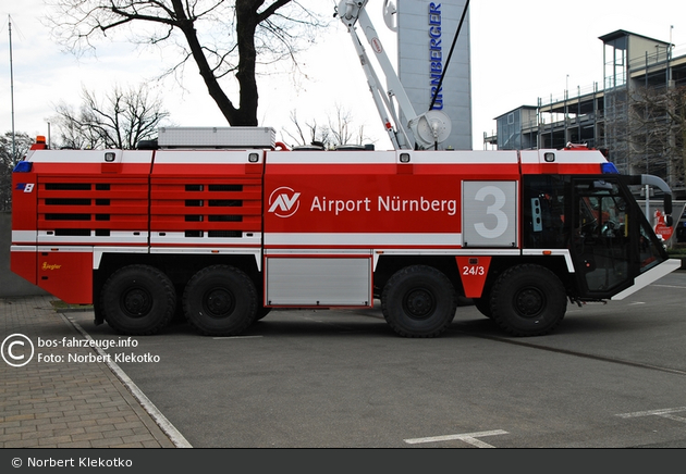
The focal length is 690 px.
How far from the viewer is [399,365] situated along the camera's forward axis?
8922 millimetres

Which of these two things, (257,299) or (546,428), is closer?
(546,428)

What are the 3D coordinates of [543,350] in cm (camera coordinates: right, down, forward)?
(294, 166, 1009)

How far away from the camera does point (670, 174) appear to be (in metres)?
38.2

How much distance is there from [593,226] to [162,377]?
7268 millimetres

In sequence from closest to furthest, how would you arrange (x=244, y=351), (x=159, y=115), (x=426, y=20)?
(x=244, y=351)
(x=426, y=20)
(x=159, y=115)

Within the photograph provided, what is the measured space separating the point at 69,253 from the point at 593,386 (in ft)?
27.6

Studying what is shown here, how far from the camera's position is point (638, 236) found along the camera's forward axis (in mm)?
11430

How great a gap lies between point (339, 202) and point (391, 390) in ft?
14.9

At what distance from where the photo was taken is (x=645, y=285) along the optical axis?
11398 millimetres

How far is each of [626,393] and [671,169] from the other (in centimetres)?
3811

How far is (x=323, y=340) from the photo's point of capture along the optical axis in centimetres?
1127

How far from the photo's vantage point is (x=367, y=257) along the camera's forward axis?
37.2 feet

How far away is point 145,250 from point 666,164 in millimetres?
38316

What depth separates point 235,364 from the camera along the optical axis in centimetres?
903

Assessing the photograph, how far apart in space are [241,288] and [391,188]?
2.98 m

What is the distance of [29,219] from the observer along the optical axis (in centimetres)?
1151

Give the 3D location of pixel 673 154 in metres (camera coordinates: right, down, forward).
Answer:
(17.47, -4.35, 36.44)

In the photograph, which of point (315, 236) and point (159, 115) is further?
point (159, 115)

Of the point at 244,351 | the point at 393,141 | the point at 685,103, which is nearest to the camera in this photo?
the point at 244,351

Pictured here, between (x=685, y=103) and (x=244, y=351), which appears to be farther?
(x=685, y=103)

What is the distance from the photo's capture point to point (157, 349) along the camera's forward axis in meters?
10.3

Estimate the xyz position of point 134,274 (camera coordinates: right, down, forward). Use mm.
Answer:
(-3478, 627, 11500)
